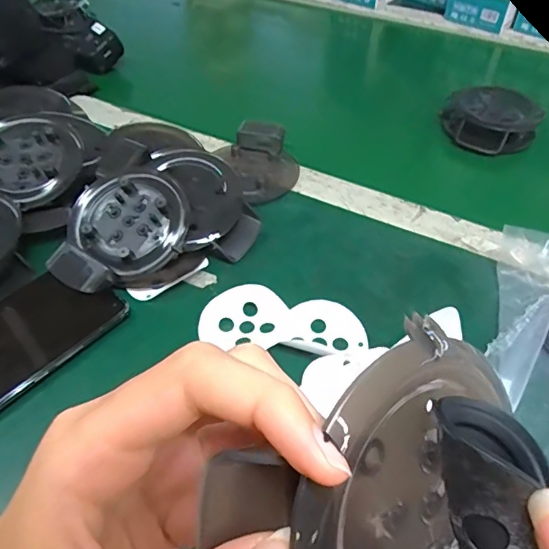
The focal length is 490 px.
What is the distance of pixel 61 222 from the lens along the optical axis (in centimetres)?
37.2

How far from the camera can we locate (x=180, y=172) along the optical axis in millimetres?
385

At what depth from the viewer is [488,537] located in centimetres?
11.9

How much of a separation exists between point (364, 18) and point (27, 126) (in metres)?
0.56

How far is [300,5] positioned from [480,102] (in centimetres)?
42.9

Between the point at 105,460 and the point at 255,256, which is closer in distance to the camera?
the point at 105,460

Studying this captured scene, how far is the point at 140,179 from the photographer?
36.8cm

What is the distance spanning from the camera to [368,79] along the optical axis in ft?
2.78

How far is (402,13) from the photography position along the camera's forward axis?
0.71 meters

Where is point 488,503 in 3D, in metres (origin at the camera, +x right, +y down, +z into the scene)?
(0.051, 0.054, 0.116)

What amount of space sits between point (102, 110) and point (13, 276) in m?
0.25

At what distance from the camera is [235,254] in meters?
0.37

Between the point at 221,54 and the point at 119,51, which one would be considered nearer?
the point at 119,51

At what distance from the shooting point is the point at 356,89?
878 mm

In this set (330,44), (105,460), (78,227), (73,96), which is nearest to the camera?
(105,460)

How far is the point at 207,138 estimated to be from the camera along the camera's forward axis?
1.585 ft

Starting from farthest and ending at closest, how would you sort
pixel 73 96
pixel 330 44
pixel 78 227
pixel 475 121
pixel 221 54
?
pixel 221 54 > pixel 330 44 > pixel 73 96 > pixel 475 121 > pixel 78 227

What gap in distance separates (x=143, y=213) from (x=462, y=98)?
36.4cm

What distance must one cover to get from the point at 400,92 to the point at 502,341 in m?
0.65

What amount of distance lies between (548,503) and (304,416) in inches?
2.23

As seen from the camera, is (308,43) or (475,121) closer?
(475,121)

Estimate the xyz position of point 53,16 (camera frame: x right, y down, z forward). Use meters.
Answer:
(-0.307, -0.358, 0.678)

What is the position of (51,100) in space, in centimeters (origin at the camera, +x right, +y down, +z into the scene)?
(-22.6, -17.6, 49.5)
